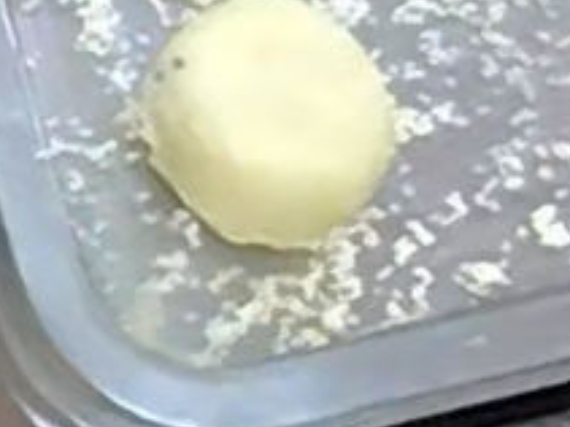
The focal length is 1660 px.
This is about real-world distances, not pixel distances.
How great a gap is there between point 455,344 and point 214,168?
66 millimetres

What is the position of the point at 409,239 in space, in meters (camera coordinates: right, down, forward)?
(0.027, 0.006, 0.378)

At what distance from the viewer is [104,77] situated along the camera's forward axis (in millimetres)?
371

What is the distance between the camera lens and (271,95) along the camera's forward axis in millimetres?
352

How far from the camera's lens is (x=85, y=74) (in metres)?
0.369

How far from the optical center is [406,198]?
0.384 meters

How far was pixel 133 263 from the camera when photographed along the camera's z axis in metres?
0.351

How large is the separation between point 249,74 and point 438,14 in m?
0.074

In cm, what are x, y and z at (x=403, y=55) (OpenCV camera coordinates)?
(2.7, -3.7, 40.1)

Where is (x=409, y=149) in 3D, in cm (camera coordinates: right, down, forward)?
(2.8, -1.4, 38.9)

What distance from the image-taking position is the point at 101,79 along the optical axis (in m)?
0.370

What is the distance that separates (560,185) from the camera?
0.396 m

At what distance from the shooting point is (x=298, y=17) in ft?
1.157

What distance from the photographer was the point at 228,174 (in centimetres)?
35.3
